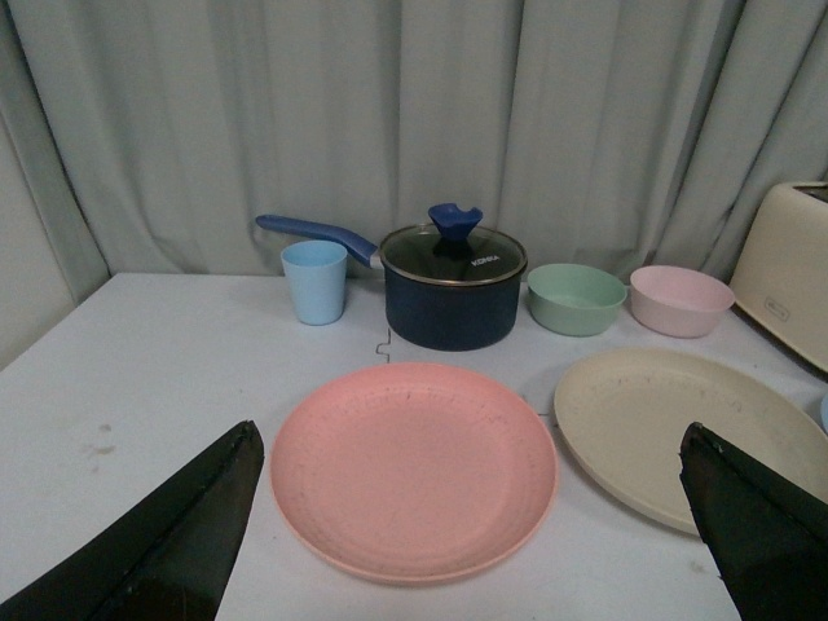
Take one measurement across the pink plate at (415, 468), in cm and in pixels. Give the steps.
Actual size: about 21.8 cm
Edge pixels: (271, 473), (556, 473)
Apparent size = 556 - 271 = 285 px
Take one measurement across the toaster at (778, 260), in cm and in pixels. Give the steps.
Actual size: about 18.5 cm
Edge pixels: (778, 185), (778, 340)
Apparent size = 340 - 185 = 155 px
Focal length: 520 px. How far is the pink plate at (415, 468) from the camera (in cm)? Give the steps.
Depth = focal length * actual size / apparent size = 520 * 21.8 / 285 = 39.8 cm
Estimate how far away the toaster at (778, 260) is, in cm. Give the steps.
Depth = focal length * actual size / apparent size = 520 * 18.5 / 155 = 62.1 cm
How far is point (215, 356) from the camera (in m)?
0.567
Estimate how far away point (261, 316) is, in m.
0.640
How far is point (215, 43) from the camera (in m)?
0.543
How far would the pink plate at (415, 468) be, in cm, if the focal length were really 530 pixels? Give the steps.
Depth = focal length * actual size / apparent size = 530 * 21.8 / 285 = 40.5 cm
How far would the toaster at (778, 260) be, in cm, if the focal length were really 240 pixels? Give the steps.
Depth = focal length * actual size / apparent size = 240 * 18.5 / 155 = 28.6 cm
